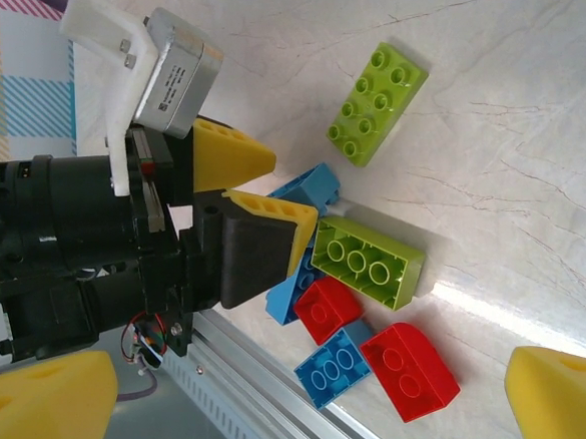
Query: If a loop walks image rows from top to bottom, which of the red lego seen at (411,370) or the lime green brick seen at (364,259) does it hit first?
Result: The lime green brick
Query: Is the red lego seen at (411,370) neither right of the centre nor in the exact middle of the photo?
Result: No
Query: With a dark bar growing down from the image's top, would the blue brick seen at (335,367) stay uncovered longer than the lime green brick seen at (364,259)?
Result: Yes
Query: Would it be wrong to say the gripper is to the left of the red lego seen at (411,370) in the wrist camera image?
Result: No
